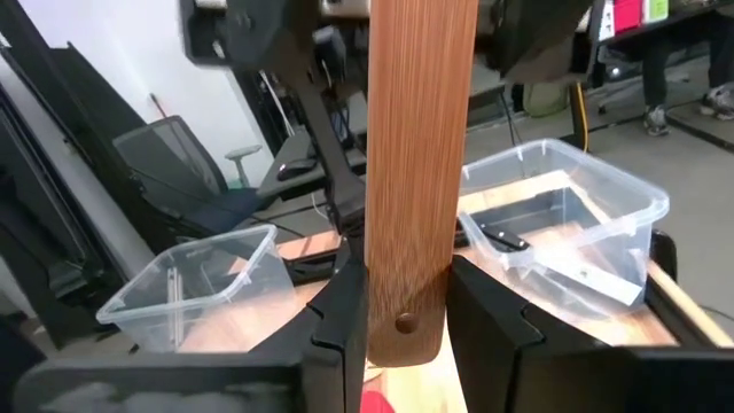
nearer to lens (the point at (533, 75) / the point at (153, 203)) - the point at (533, 75)
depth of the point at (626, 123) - 269 cm
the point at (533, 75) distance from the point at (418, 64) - 10 cm
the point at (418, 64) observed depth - 8 cm
